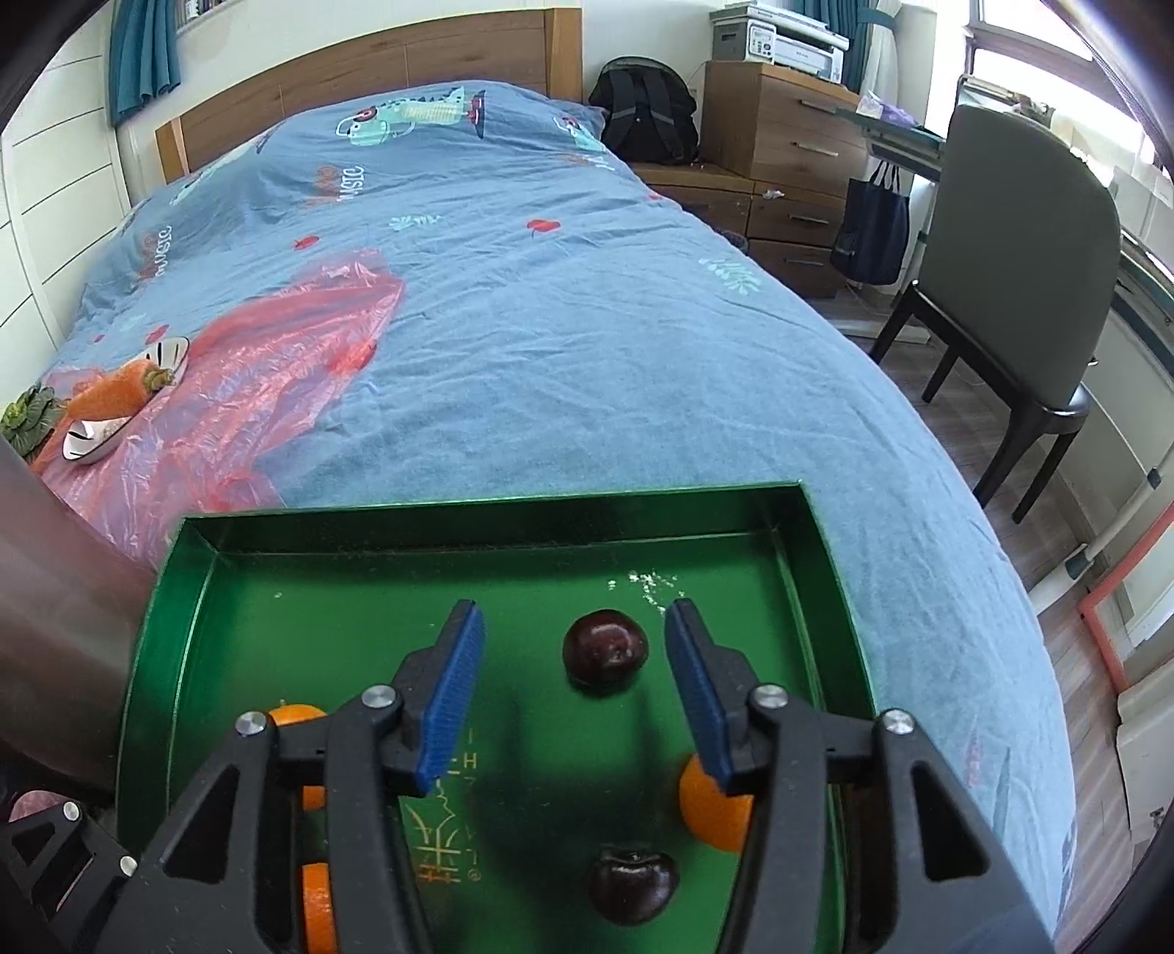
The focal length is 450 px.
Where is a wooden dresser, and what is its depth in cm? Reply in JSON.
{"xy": [793, 147], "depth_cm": 97.7}
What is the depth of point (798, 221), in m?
1.176
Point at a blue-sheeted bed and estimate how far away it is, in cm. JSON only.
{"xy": [513, 309], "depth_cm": 32.1}
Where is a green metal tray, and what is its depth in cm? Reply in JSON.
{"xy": [469, 529], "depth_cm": 18.2}
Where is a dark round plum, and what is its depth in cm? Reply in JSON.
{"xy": [604, 649], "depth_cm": 14.1}
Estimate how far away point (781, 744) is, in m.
0.062
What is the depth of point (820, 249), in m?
1.251
